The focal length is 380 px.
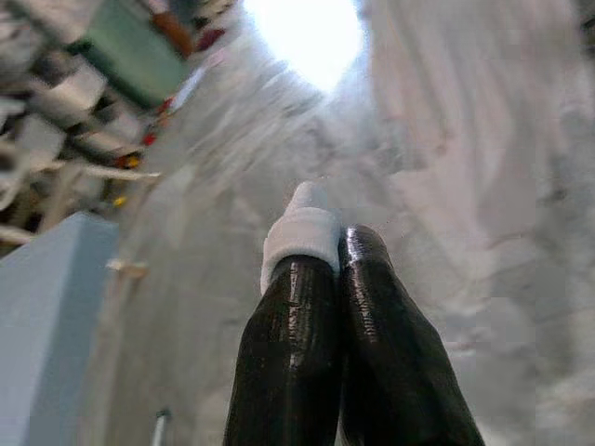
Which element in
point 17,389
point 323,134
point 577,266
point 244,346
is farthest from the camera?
point 323,134

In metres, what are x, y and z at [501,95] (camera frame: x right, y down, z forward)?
(0.559, -0.353, 1.032)

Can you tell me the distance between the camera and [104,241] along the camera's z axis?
17.32 inches

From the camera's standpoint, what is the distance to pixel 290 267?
0.07 meters

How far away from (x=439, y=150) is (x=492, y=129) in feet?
0.47

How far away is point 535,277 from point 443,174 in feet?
1.10

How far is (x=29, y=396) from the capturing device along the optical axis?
32.6 centimetres

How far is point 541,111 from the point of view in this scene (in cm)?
95.4

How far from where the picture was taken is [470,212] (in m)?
0.92

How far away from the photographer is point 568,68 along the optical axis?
95.4cm

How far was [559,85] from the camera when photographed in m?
0.96

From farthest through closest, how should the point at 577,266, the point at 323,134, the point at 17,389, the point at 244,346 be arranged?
the point at 323,134
the point at 577,266
the point at 17,389
the point at 244,346

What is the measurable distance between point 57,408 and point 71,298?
10.4 cm

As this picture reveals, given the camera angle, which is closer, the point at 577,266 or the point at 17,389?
the point at 17,389

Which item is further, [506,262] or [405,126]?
[405,126]

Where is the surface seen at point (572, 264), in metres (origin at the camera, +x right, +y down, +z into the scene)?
(0.585, 0.093, 0.798)

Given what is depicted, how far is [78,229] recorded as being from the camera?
0.42 metres

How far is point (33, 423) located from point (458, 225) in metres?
0.88

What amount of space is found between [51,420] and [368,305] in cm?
38.7

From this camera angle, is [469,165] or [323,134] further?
[323,134]

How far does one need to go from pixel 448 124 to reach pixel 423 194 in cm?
23.0

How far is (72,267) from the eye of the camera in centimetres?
39.9

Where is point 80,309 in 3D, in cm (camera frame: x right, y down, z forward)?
(-23.1, 9.2, 38.6)
